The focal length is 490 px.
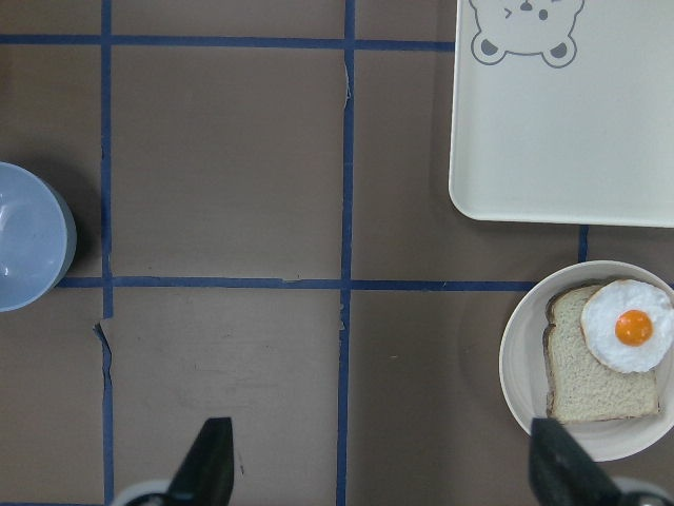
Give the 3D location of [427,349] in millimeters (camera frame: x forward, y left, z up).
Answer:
(498, -89, -96)

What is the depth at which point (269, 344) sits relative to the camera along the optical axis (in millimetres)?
496

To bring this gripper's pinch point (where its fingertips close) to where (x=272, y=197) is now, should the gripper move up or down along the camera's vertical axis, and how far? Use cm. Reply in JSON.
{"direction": "up", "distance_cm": 11.5}

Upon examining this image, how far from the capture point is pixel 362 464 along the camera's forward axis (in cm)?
50.2

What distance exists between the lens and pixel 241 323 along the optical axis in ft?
1.622

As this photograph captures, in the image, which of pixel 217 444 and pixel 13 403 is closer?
pixel 217 444

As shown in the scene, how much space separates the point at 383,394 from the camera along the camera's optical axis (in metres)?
0.499

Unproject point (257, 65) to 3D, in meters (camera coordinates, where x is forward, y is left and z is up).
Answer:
(0.483, 0.081, 0.187)

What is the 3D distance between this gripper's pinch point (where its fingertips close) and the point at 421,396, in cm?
35.8

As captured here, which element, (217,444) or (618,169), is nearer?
(217,444)

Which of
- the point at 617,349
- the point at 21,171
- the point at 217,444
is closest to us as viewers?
the point at 217,444

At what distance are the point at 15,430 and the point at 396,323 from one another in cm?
40.5

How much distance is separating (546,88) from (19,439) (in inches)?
25.21

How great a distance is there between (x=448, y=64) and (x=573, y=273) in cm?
23.9

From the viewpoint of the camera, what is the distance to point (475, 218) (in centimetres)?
47.9

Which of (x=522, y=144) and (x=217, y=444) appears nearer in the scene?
(x=217, y=444)

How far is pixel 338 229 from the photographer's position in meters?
0.491

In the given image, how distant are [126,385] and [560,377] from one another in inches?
17.09

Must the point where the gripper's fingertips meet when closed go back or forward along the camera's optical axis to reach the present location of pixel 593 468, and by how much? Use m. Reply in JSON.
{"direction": "back", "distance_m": 0.045}

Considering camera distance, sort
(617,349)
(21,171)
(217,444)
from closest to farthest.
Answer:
1. (217,444)
2. (21,171)
3. (617,349)

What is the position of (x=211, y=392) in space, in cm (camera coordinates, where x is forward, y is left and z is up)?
(49.7, 13.1, -14.0)

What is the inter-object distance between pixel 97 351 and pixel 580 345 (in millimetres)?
483

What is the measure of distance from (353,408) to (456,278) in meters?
0.169

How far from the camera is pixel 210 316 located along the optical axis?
0.494 meters

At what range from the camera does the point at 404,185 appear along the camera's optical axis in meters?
0.490

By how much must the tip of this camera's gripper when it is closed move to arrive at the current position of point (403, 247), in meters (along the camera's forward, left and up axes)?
(0.333, -0.052, 0.065)

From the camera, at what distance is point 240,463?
19.71 inches
